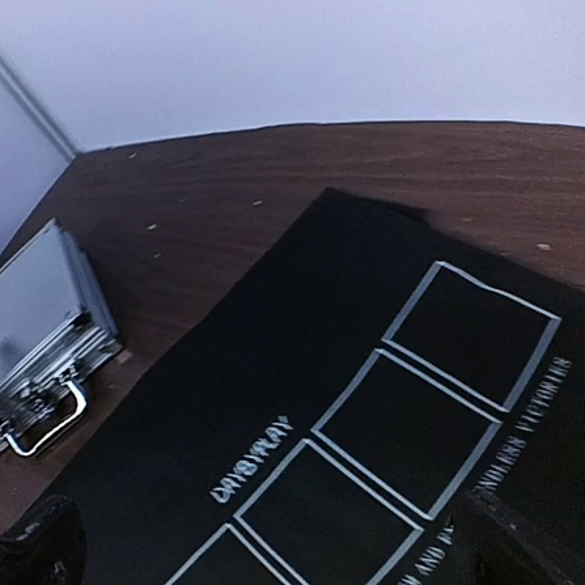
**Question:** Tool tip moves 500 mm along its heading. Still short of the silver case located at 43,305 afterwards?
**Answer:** no

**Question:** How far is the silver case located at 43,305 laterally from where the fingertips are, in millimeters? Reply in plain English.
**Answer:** 217 mm left, roughly.

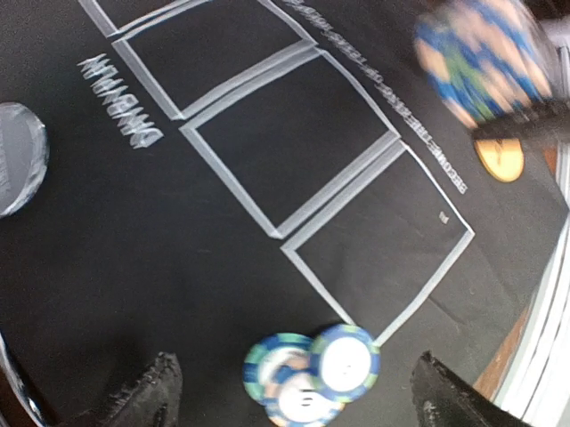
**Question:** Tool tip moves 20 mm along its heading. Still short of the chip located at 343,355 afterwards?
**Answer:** yes

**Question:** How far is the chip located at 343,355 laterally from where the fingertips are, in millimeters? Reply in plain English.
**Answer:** 23 mm right, roughly.

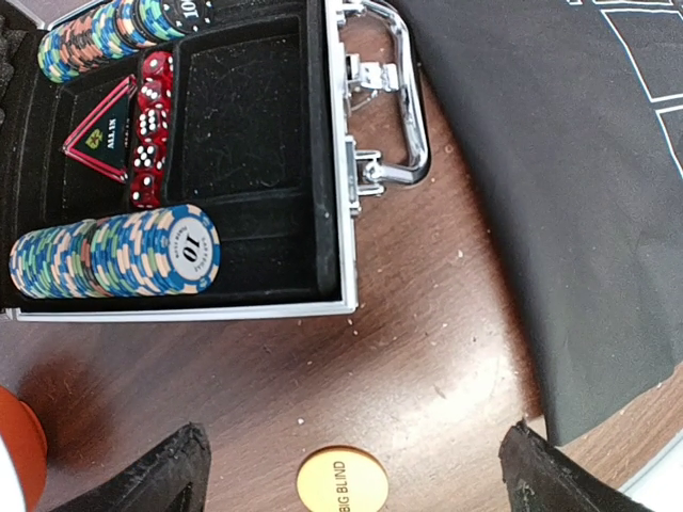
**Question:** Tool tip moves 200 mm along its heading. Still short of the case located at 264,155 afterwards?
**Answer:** no

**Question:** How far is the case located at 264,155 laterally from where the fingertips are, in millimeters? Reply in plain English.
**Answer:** 46 mm left, roughly.

